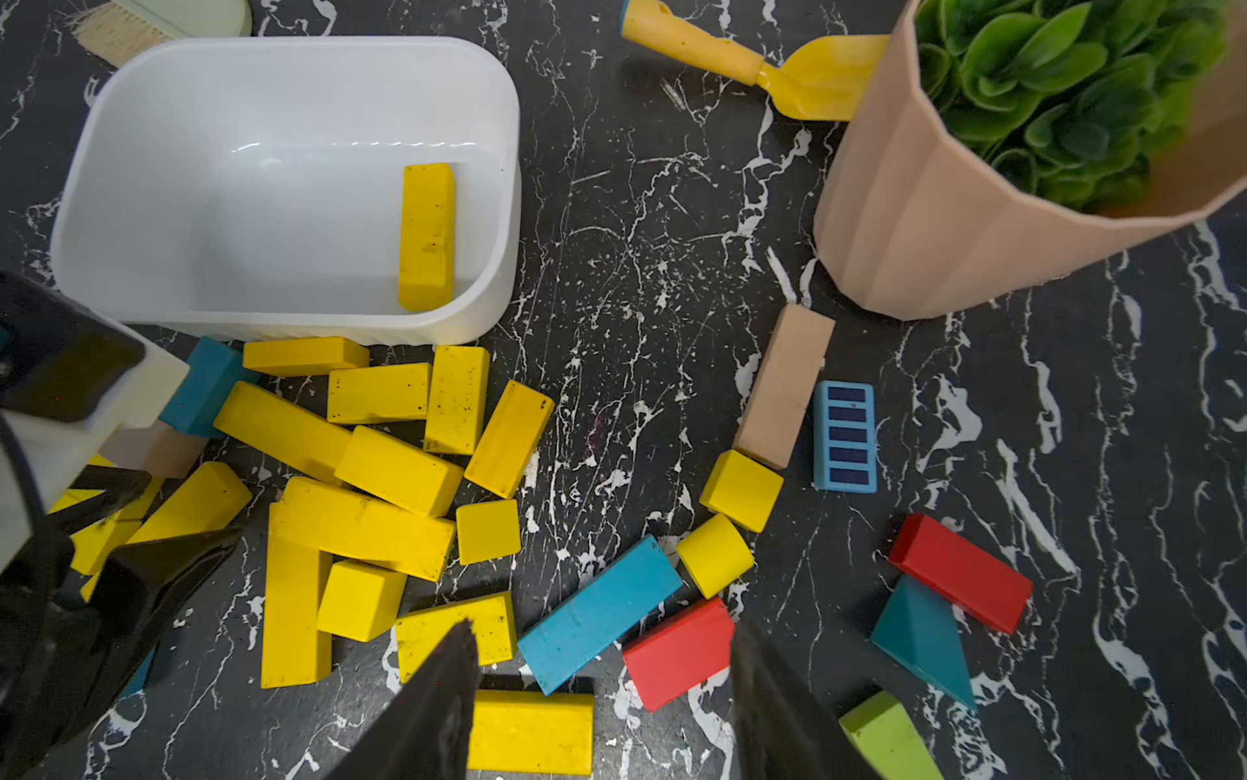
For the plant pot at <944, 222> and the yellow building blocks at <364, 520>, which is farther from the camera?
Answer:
The yellow building blocks.
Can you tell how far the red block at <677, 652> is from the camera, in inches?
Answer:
9.0 inches.
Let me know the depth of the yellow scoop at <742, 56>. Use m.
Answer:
0.297 meters.
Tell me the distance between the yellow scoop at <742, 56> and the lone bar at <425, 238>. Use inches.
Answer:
9.5 inches.
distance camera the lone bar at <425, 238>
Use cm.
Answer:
27.8 centimeters.
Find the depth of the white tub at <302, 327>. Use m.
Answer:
0.222 meters.
